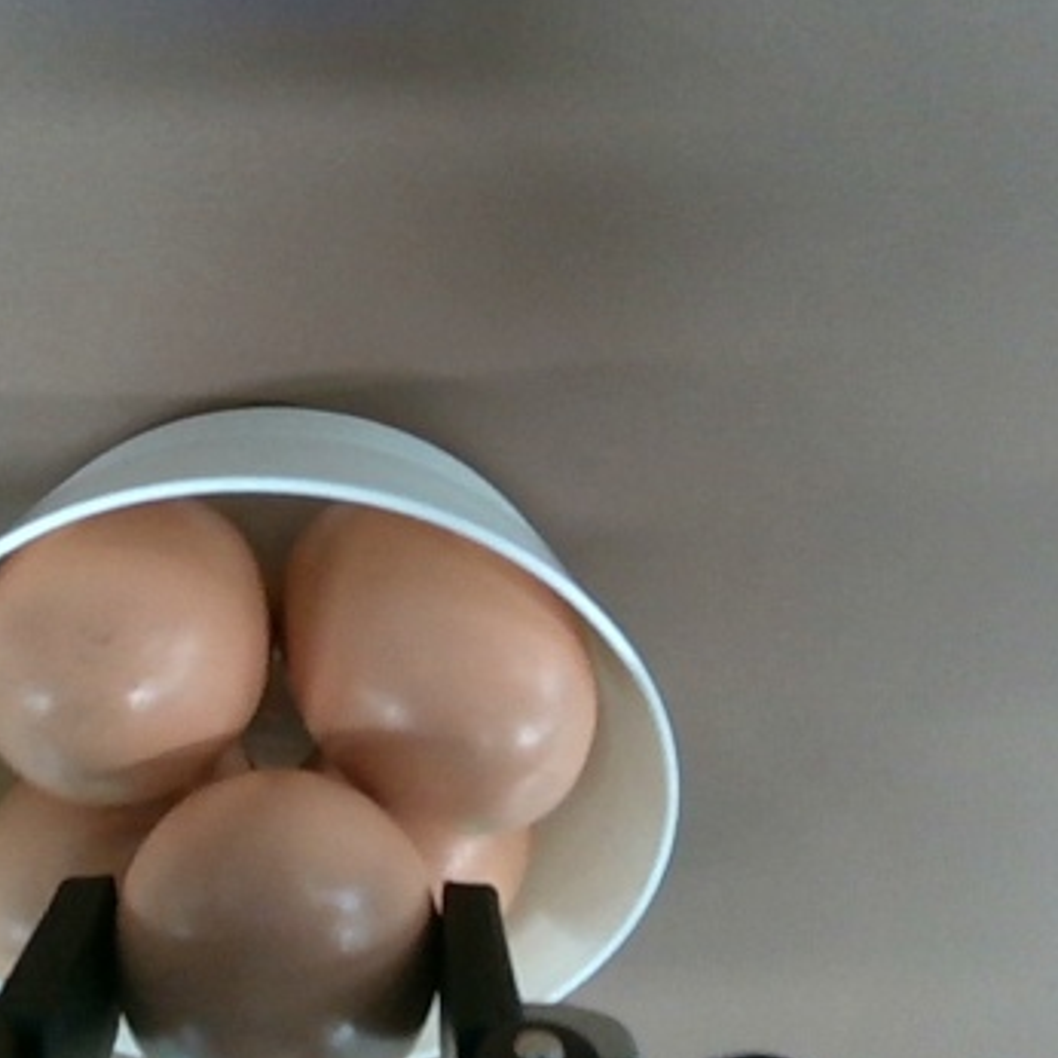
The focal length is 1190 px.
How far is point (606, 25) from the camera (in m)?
0.163
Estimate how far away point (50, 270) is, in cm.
17.9
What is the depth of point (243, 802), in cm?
14.4
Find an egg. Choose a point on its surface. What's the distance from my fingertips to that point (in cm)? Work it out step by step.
Where the fingertips would meet: at (284, 949), depth ≈ 16.4 cm
Egg: at (120, 628), depth ≈ 15.4 cm
Ahead = object depth - fingertip depth = 15.4 - 16.4 = -1.0 cm
Right of the fingertips ≈ -2.1 cm
Down from the fingertips ≈ -4.5 cm
Straight-line distance = sqrt(ahead^2 + right^2 + down^2) = sqrt((-1.0)^2 + (-2.1)^2 + (-4.5)^2) = 5.1 cm
